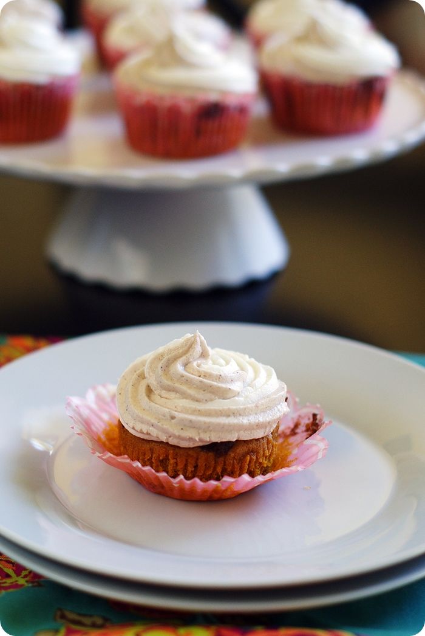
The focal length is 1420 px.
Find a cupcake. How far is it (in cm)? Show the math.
Position in the image: (200, 423)
Edges: (66, 410), (325, 440)
Size in the image = √((325 − 66)² + (440 − 410)²) = 261 px
Physical size ≈ 9.3 cm
Distance from the camera = focal length × physical size ÷ size in the image = 1420 × 9.3 ÷ 261 = 50.6 cm
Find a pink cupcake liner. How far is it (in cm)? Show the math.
Position in the image: (195, 489)
Edges: (77, 433), (320, 456)
Size in the image = √((320 − 77)² + (456 − 433)²) = 244 px
Physical size ≈ 9.1 cm
Distance from the camera = focal length × physical size ÷ size in the image = 1420 × 9.1 ÷ 244 = 53.0 cm
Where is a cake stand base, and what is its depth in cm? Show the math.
Position in the image: (169, 238)
Edges: (49, 239), (285, 239)
Size in the image = 285 − 49 = 236 px
Physical size ≈ 13.5 cm
Distance from the camera = focal length × physical size ÷ size in the image = 1420 × 13.5 ÷ 236 = 81.2 cm
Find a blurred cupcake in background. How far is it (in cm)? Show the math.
Position in the image: (185, 98)
Edges: (118, 96), (254, 99)
Size in the image = √((254 − 118)² + (99 − 96)²) = 136 px
Physical size ≈ 7.5 cm
Distance from the camera = focal length × physical size ÷ size in the image = 1420 × 7.5 ÷ 136 = 78.3 cm
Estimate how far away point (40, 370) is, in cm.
55.9
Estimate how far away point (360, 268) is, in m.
0.88
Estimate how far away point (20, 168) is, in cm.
72.1
